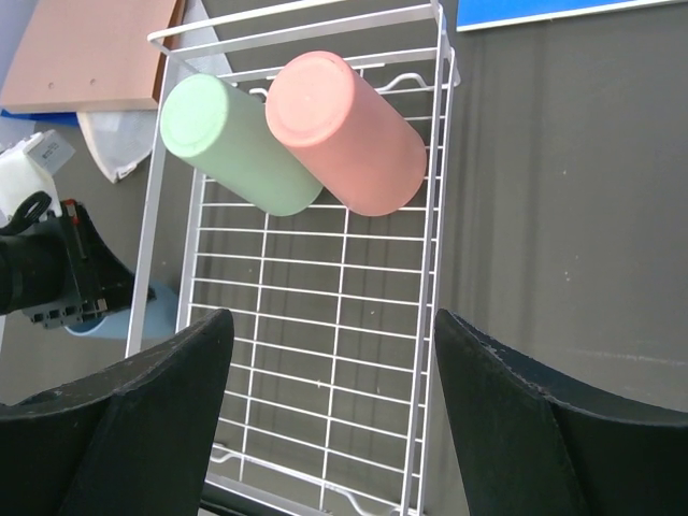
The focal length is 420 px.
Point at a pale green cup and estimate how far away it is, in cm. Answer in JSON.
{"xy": [213, 126], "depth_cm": 27.6}
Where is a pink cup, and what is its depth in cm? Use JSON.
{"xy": [326, 113], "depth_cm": 24.2}
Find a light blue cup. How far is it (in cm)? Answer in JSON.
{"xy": [161, 311], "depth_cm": 44.6}
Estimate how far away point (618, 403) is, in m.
0.073
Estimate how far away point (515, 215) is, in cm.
35.8
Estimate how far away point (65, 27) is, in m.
0.610
